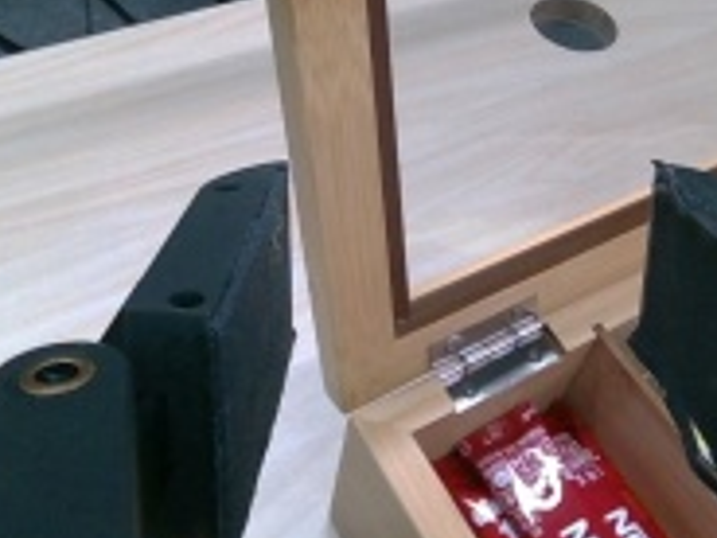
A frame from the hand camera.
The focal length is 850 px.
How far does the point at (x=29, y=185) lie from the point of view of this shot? ~35.9 centimeters
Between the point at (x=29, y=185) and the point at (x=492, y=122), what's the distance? ~22.3 centimeters
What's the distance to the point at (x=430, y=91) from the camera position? ~20.4 centimeters
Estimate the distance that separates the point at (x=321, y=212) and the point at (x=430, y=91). ~4.1 centimeters
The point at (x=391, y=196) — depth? ~20.4 centimeters
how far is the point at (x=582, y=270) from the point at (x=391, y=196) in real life ~8.1 centimeters
